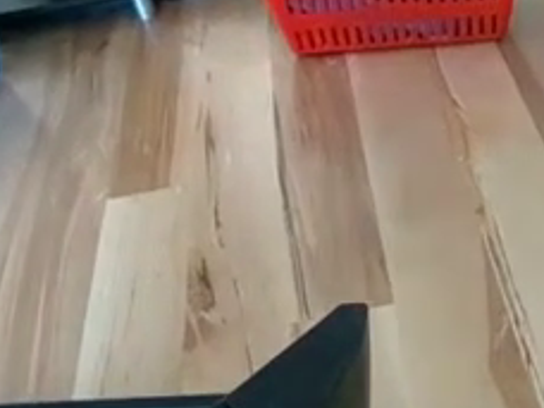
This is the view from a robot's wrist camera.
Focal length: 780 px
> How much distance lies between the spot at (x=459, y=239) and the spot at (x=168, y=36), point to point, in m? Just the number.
0.268
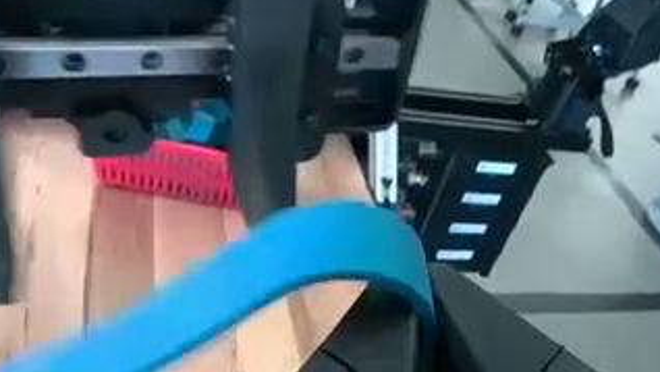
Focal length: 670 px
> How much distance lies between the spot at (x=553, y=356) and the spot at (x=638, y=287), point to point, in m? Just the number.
2.145
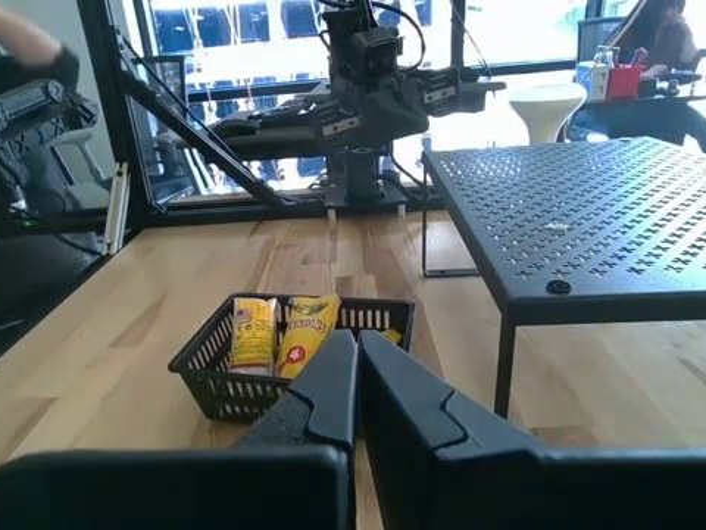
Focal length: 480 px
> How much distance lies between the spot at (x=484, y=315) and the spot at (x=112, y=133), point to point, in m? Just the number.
0.590
